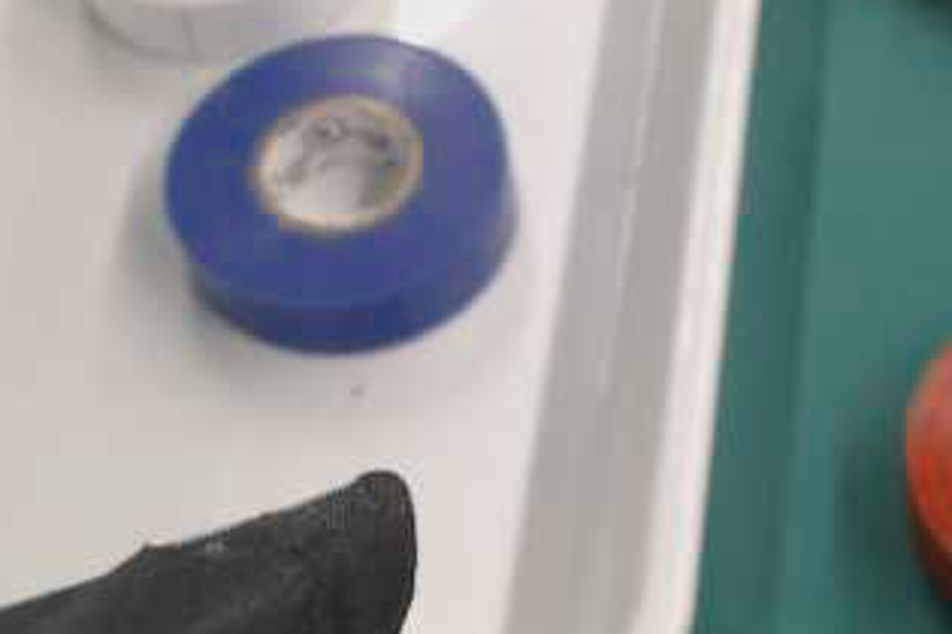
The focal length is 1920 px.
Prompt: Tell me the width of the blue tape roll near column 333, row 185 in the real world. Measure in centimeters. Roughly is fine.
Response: 7 centimeters.

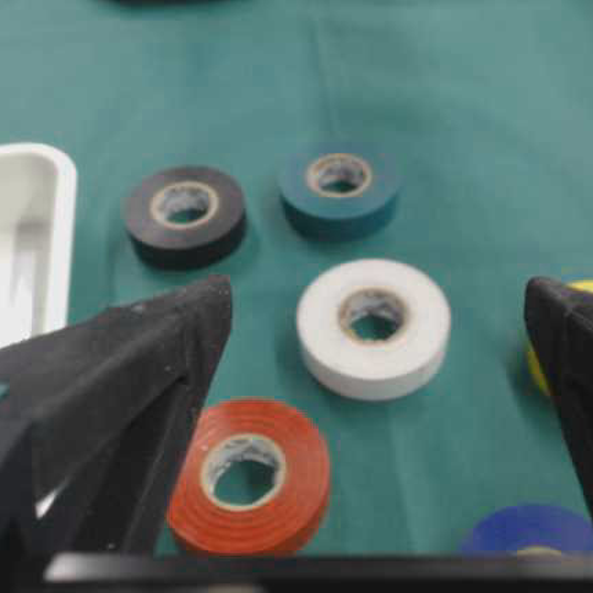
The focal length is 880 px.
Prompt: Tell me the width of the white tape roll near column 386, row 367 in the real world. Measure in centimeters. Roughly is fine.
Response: 7 centimeters.

